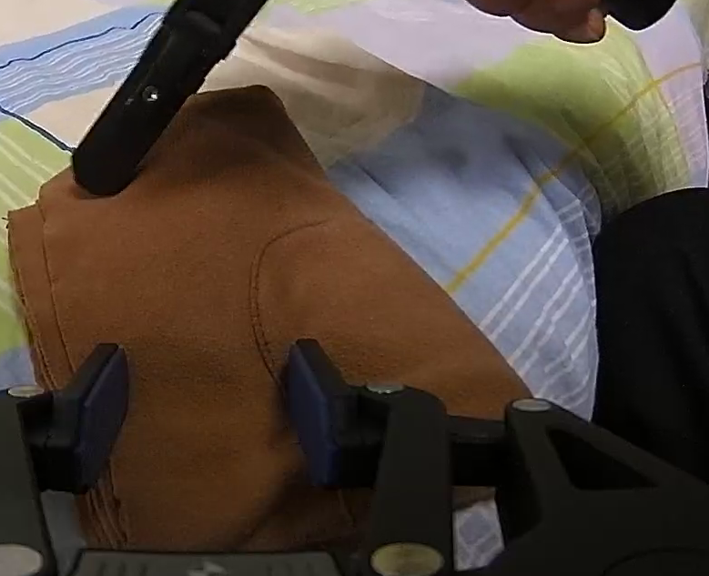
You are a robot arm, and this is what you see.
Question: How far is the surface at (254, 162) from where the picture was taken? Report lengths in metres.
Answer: 0.201 m

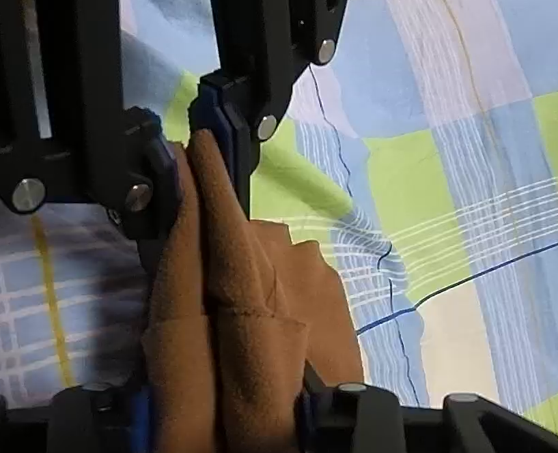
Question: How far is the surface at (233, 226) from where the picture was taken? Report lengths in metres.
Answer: 0.115 m

